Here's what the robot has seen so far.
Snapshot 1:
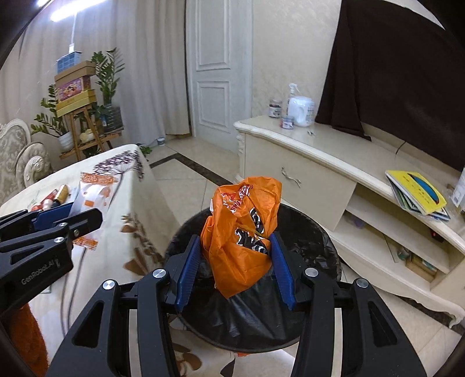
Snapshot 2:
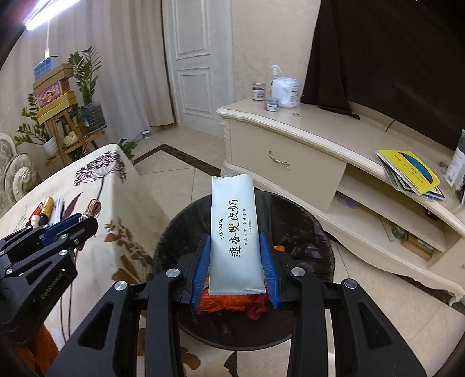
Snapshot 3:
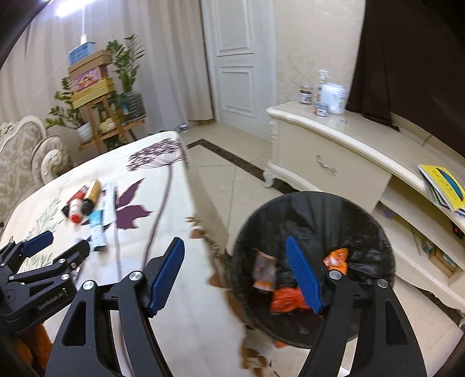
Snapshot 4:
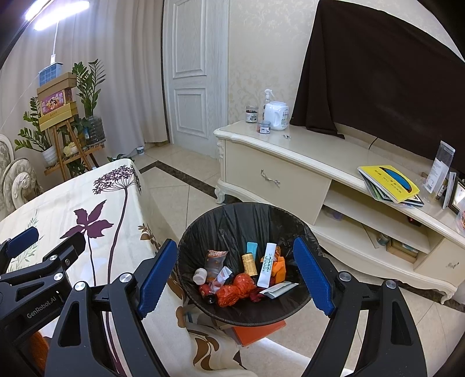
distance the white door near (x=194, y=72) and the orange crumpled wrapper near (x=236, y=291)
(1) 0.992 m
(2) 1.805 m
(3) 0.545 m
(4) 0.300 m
(2)

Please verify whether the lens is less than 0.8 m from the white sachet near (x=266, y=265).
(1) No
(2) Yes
(2)

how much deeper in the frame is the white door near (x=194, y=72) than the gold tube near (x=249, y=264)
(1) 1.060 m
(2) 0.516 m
(1)

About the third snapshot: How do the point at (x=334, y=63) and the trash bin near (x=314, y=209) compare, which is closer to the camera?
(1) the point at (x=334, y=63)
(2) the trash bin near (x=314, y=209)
(2)

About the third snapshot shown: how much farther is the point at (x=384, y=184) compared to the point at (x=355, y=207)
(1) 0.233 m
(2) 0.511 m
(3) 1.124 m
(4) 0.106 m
(1)

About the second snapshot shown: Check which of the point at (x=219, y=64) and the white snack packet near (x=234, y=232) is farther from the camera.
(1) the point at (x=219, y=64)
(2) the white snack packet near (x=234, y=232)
(1)

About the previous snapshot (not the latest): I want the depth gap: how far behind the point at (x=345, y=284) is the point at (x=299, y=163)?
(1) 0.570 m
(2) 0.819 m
(2)

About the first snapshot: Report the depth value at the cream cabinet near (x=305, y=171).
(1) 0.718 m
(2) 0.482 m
(1)

